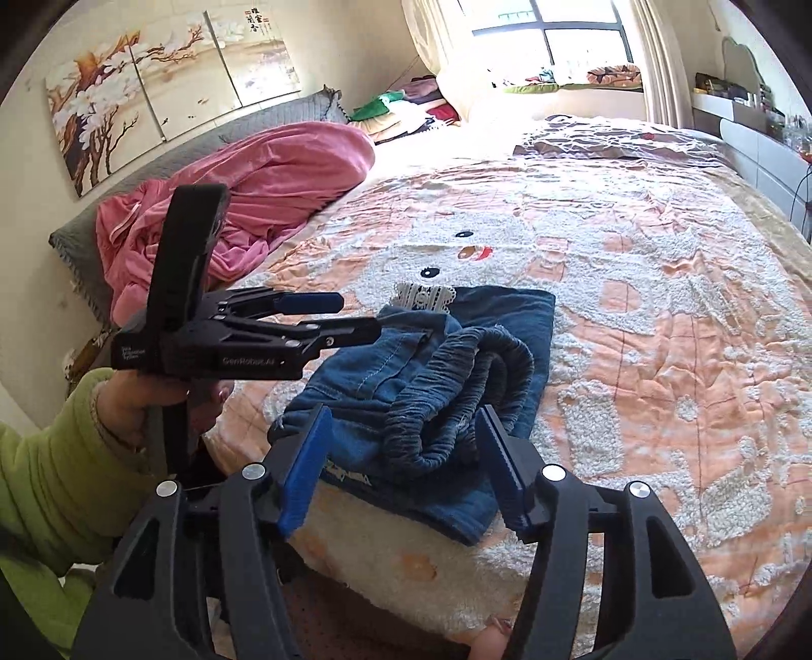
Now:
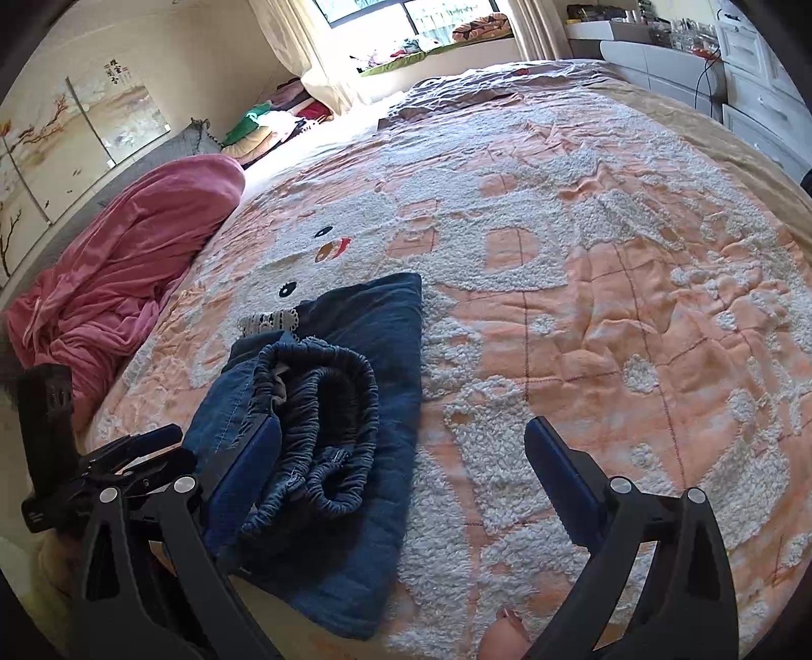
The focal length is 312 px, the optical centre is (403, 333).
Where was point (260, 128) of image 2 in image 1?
[390, 114]
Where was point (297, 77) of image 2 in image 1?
[433, 75]
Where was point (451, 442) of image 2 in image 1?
[560, 415]
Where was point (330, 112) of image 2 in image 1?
[459, 118]
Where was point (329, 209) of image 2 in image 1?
[469, 216]
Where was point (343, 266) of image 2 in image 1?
[487, 270]
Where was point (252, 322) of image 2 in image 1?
[411, 289]
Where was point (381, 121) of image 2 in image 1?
[517, 147]
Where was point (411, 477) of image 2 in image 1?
[530, 432]
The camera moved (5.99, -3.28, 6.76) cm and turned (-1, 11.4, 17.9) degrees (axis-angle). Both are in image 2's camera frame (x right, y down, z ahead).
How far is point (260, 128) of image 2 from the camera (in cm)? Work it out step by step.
Match in image 1: (390, 114)
Lens distortion: too large to triangulate
Depth by eye ≈ 166.1 cm
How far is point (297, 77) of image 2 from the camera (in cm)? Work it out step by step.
Match in image 1: (433, 75)
Lens distortion: too large to triangulate
Depth by eye ≈ 193.3 cm
